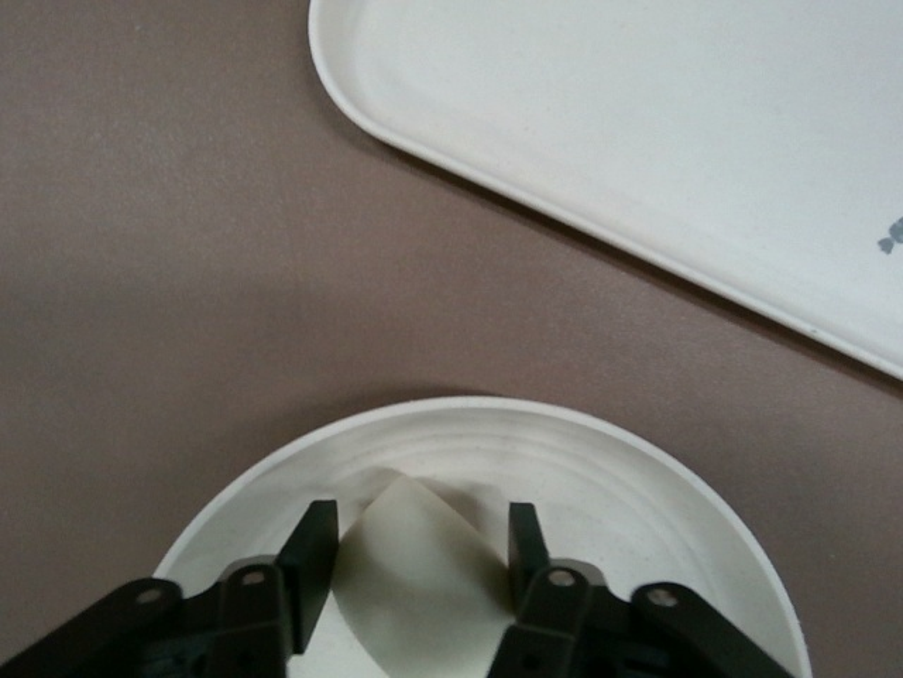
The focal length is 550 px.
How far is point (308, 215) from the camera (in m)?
0.167
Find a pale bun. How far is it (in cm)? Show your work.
Location: (415, 567)
Edges: (366, 649), (480, 535)
Size in pixels = √((480 − 366)² + (649 − 535)²) = 161 px
Physical size ≈ 3.9 cm
Distance from the camera = focal length × physical size / size in pixels = 550 × 3.9 / 161 = 13.3 cm
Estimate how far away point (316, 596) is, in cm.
13.9
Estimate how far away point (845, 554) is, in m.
0.177
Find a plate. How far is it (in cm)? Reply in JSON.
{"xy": [665, 480], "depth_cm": 16.0}
